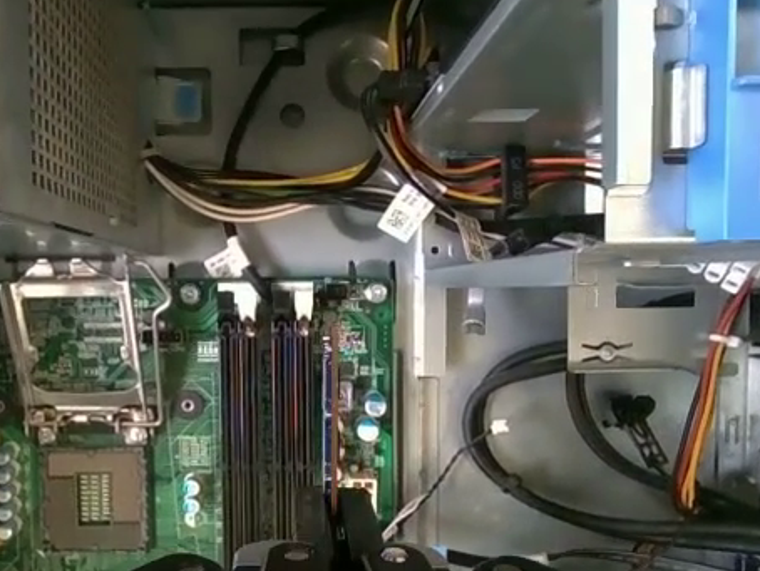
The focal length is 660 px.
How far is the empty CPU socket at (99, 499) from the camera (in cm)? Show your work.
Physical size ≈ 3.9 cm
Edge pixels: (46, 499), (144, 499)
Apparent size = 144 − 46 = 98 px
Depth = focal length × physical size ÷ apparent size = 660 × 3.9 ÷ 98 = 26.3 cm
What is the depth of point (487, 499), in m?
0.275
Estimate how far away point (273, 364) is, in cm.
25.2
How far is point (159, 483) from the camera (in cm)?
26.0
